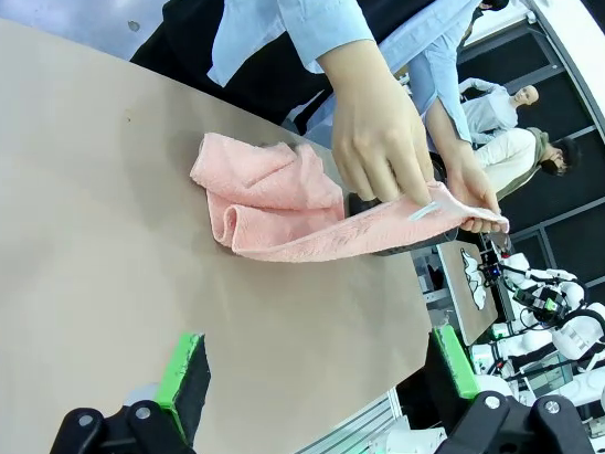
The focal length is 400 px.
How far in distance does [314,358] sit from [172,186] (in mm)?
357

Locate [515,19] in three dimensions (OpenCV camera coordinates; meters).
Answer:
(2.742, -2.721, 4.200)

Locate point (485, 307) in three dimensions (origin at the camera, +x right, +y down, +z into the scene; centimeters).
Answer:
(122.1, 54.1, 245.1)

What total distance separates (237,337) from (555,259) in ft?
15.282

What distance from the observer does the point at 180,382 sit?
4.29 inches

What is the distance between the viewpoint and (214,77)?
0.642m

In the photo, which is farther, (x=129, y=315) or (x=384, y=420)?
(x=384, y=420)

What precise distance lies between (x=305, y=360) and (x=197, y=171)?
0.339m

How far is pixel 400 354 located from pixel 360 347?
192 millimetres

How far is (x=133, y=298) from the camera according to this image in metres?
0.418

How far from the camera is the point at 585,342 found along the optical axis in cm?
76.1

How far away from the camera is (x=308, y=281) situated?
71.0 centimetres

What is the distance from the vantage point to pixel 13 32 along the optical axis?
0.363 meters

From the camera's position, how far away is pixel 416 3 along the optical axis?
2.053ft

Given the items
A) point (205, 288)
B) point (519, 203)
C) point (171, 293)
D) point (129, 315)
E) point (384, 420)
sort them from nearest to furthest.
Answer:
point (129, 315) → point (171, 293) → point (205, 288) → point (384, 420) → point (519, 203)

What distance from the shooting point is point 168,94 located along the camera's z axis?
22.67 inches

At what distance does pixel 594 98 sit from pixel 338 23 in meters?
4.868

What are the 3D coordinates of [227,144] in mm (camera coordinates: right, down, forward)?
(-115, -127, 600)

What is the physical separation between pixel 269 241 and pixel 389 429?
73.2 centimetres

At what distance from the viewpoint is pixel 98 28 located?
5.183 feet

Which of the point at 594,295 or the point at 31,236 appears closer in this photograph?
the point at 31,236

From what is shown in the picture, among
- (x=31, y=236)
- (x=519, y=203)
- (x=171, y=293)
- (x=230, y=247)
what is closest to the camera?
(x=31, y=236)

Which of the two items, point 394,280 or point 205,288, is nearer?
point 205,288
